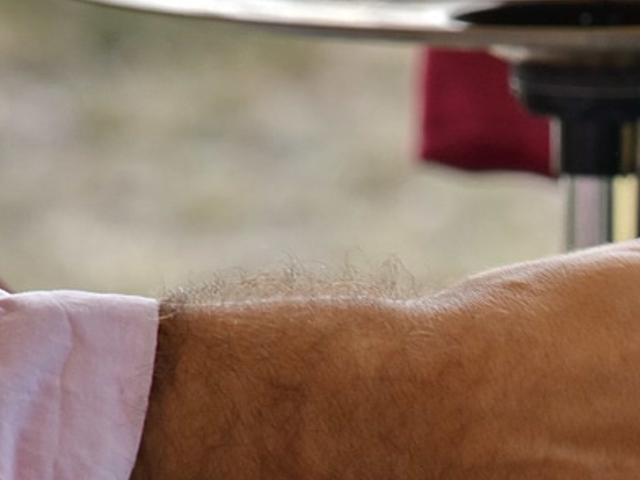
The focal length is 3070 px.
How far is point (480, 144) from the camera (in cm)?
144.1
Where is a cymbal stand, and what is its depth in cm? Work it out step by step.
Position in the image: (606, 134)
Endpoints: (600, 56), (614, 240)
Apparent size = sqrt((614 - 600)^2 + (240 - 56)^2) = 185 px
Actual size ≈ 7.0 cm
Distance from the camera = focal length * actual size / apparent size = 3070 * 7.0 / 185 = 116.2 cm
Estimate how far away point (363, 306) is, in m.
0.82
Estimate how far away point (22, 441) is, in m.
0.78
